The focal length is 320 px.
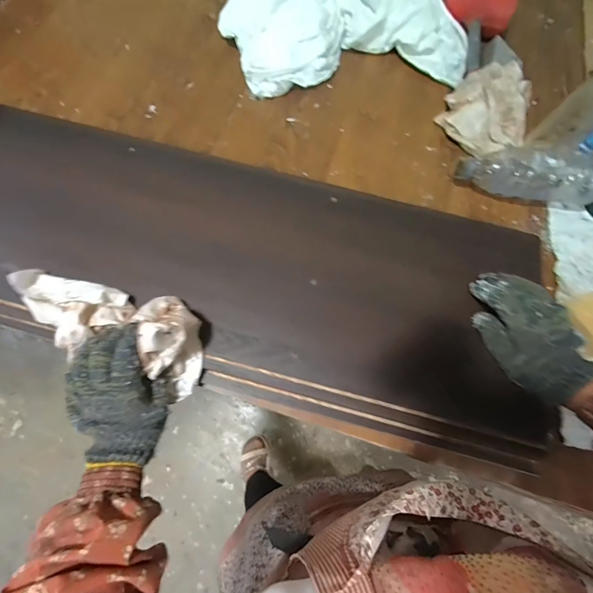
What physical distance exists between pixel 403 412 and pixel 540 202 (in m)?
0.385

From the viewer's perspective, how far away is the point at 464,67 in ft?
1.845

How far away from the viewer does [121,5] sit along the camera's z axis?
61.0cm

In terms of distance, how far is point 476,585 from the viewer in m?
0.186

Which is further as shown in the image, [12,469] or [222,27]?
[12,469]

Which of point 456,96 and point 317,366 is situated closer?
point 317,366

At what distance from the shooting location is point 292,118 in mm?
518

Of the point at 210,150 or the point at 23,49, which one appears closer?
the point at 210,150

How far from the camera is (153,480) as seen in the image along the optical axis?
1066mm

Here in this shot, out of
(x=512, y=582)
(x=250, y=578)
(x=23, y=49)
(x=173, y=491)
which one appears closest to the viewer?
(x=512, y=582)

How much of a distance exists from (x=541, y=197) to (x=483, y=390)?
0.966ft

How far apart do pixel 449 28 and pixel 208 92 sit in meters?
0.432

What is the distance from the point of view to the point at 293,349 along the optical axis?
1.247ft

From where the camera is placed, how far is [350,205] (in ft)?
1.461

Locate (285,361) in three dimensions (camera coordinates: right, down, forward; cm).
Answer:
(-1.3, 7.5, 37.0)

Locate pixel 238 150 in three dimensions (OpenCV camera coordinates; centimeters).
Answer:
(-8.9, -22.4, 49.1)

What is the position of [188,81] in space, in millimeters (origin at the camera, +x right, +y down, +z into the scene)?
(-183, -363, 542)

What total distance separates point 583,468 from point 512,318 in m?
0.195

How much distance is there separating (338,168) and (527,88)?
12.24 inches

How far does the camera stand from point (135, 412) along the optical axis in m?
0.306

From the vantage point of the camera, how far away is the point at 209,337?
0.366 m

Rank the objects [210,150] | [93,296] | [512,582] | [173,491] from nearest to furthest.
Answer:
[512,582] → [93,296] → [210,150] → [173,491]

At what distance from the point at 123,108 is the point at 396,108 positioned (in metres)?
0.446
